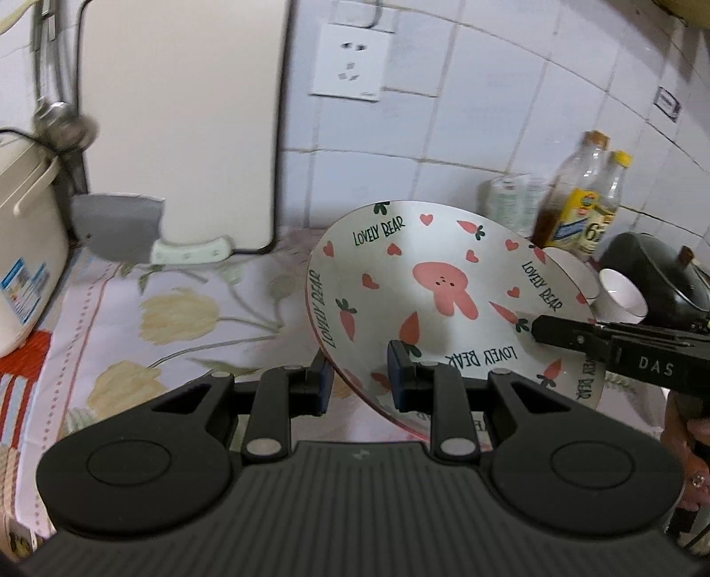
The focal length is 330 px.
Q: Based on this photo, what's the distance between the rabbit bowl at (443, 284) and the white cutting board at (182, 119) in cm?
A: 33.6 centimetres
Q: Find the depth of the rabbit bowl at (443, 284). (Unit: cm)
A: 21.9 centimetres
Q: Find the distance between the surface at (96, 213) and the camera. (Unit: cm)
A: 34.0 centimetres
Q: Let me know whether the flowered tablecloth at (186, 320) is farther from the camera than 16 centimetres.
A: yes
